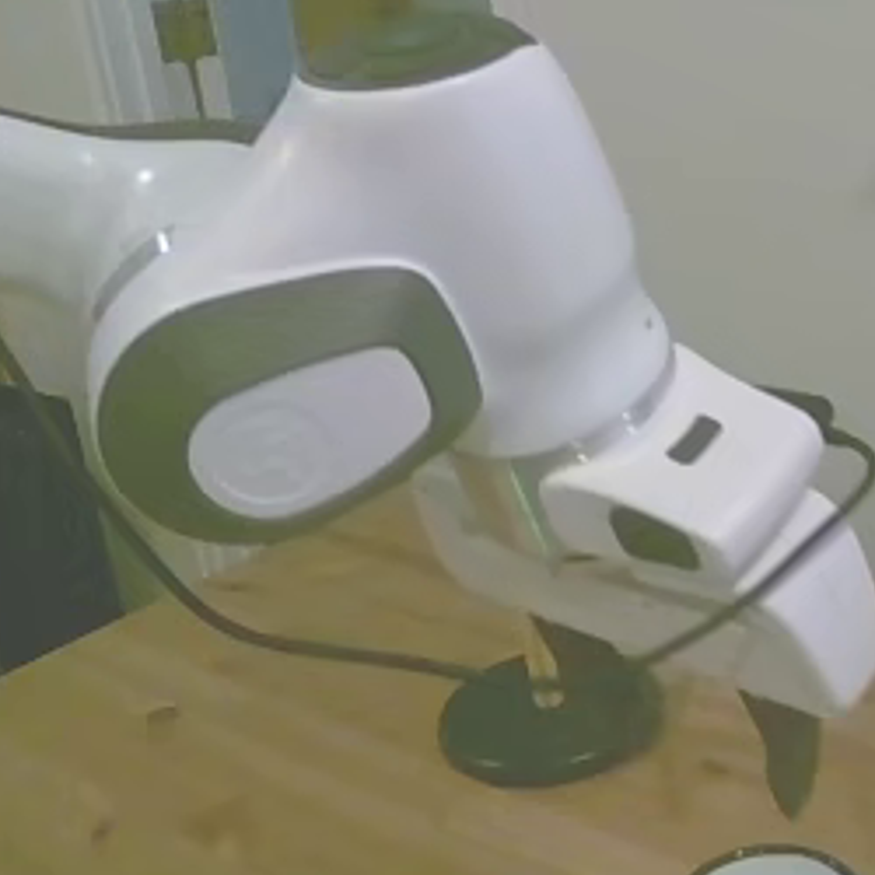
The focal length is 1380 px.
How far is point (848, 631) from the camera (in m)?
0.461
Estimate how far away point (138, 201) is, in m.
0.469
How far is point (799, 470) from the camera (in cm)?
44.9
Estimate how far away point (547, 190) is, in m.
0.410
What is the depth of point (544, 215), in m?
0.411
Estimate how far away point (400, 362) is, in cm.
39.8
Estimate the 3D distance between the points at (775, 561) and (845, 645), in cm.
4.3
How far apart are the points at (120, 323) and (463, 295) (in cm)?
9.9
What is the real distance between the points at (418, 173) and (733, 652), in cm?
20.9
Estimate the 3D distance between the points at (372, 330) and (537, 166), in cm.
6.8
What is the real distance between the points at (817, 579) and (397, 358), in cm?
15.7
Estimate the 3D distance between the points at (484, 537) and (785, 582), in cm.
15.4
